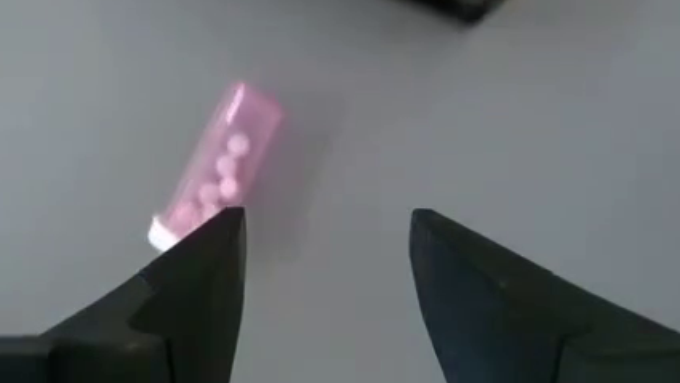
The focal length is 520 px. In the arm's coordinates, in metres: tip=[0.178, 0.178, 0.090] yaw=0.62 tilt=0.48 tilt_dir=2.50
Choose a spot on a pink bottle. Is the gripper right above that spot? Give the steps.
Pink bottle: at (231, 153)
Where the gripper would land: (347, 215)
Offset right in the picture ≈ -0.041 m
Offset up in the picture ≈ 0.023 m
Picture right, in the arm's axes = (cos(yaw), sin(yaw)) = (cos(0.62), sin(0.62)) = (0.814, 0.581)
Picture up, in the arm's axes = (-sin(yaw), cos(yaw)) = (-0.581, 0.814)
Move = offset right × picture right + offset up × picture up = -0.041 × (0.814, 0.581) + 0.023 × (-0.581, 0.814) = (-0.047, -0.005) m
Goal = tip + move = (0.178, 0.178) + (-0.047, -0.005) = (0.131, 0.173) m
Distance to move = √((-0.047)² + (-0.005)²) = 0.047 m
Lined up (within 0.02 m)? 0.047 ≥ 0.02, so no
